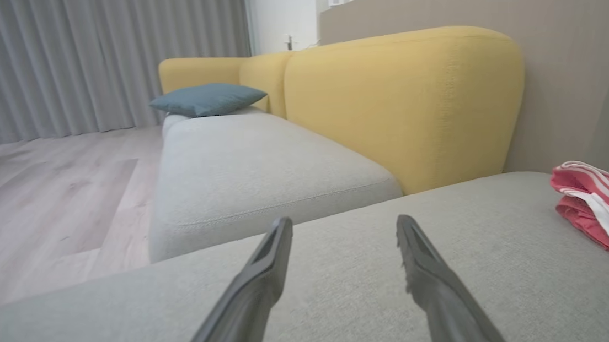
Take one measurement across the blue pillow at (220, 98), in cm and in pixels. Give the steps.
Real size ≈ 65.5 cm
Opposite edges: (150, 105), (266, 94)
Apparent size = √((266 - 150)² + (105 - 94)²) = 117 px
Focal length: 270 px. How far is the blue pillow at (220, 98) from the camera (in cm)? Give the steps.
Depth = focal length · real size / apparent size = 270 · 65.5 / 117 = 151.2 cm
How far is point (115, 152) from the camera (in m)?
2.039
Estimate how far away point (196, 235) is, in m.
0.468
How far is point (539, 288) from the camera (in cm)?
25.8
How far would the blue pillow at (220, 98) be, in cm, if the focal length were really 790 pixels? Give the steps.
Depth = focal length · real size / apparent size = 790 · 65.5 / 117 = 442.3 cm
